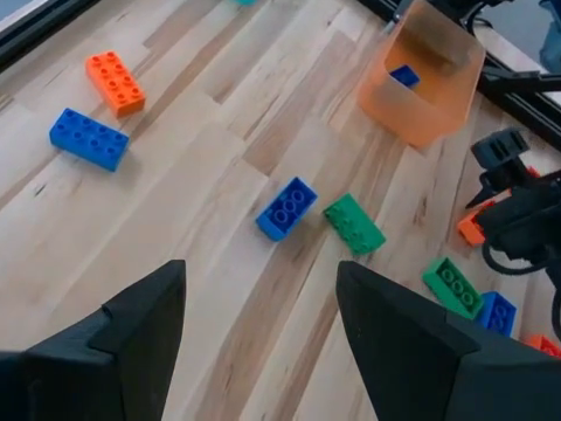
the blue block near (82, 136) left/right of gripper: Left
tool tip to the blue brick near (494, 317): 423 mm
gripper tip distance to the green block near (454, 290): 383 mm
end effector to the blue block near (82, 136) axial: 250 mm
